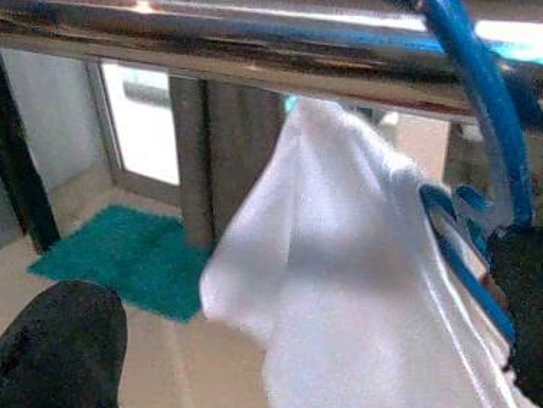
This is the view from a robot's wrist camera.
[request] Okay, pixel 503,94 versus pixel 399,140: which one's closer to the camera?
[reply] Pixel 503,94.
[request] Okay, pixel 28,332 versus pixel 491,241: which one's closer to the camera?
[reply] Pixel 28,332.
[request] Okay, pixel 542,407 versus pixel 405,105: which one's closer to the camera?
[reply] Pixel 542,407.
